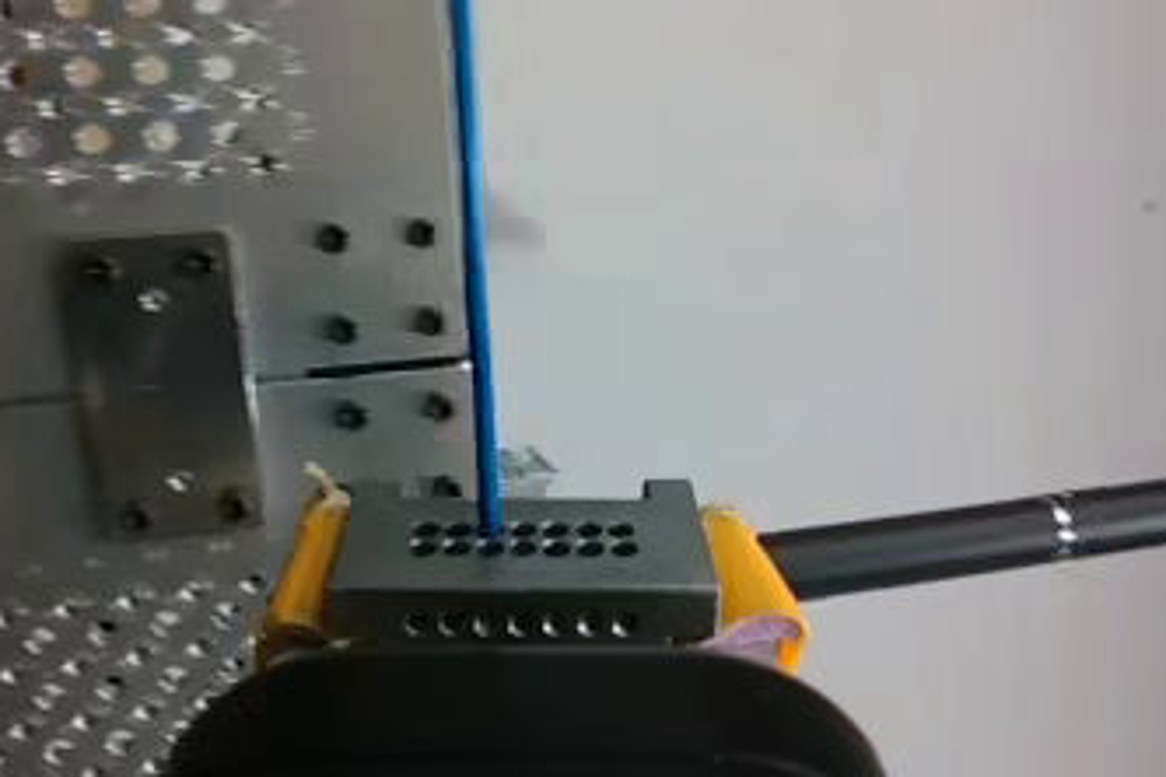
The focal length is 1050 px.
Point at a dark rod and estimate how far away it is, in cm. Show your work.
Location: (1024, 523)
Opposite edges: (1002, 503), (1011, 569)
Apparent size = sqrt((1011 - 1002)^2 + (569 - 503)^2) = 67 px
True size ≈ 2.8 cm
Distance = focal length * true size / apparent size = 1050 * 2.8 / 67 = 43.9 cm
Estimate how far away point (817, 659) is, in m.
0.447
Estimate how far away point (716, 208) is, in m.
0.396
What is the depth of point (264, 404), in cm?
35.2
